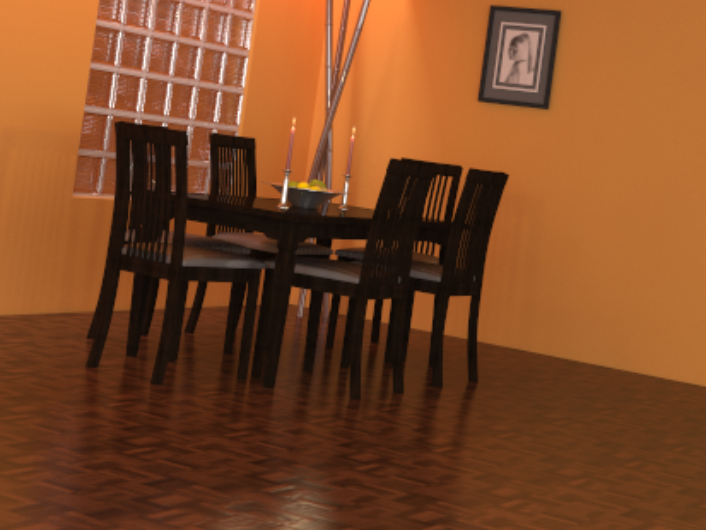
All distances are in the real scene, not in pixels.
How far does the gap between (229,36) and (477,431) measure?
2807 millimetres

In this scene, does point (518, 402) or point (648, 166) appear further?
point (648, 166)

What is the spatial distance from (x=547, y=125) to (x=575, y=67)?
29cm

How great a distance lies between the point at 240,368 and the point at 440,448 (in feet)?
3.27

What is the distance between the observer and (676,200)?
6.57 meters

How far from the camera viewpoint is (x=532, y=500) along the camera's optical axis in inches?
152

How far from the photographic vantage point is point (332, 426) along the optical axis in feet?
14.8

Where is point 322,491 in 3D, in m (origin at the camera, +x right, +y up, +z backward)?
(-0.07, -0.54, -3.68)

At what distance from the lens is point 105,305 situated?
5012 mm

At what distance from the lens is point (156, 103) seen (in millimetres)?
6530

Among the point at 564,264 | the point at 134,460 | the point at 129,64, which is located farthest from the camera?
the point at 564,264

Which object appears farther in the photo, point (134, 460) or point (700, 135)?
point (700, 135)

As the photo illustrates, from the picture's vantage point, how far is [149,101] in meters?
6.48

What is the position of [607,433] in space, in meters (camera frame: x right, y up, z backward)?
(0.84, -0.55, -5.01)

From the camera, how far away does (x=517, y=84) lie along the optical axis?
274 inches

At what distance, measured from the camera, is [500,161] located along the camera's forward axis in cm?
701

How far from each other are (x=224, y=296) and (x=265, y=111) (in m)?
0.89

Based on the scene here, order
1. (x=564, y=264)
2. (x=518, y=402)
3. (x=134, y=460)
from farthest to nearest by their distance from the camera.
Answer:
(x=564, y=264) → (x=518, y=402) → (x=134, y=460)

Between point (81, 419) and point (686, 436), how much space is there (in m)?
2.10

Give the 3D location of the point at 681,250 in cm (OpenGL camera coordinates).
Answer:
(143, 6, -656)

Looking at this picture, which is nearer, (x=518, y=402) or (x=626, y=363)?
(x=518, y=402)

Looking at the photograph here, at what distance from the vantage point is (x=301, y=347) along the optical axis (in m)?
6.10

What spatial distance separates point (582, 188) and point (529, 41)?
730 mm
